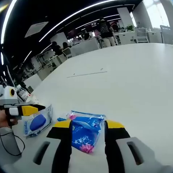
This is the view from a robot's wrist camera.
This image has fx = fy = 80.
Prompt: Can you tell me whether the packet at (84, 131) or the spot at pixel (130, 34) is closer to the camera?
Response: the packet at (84, 131)

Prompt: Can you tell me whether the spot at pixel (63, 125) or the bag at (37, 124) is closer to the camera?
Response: the spot at pixel (63, 125)

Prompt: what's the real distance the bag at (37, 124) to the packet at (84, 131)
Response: roughly 23 centimetres

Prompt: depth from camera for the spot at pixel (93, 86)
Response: roughly 33 centimetres

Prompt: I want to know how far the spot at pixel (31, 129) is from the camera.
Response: roughly 24 centimetres

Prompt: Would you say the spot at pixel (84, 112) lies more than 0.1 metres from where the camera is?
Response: yes

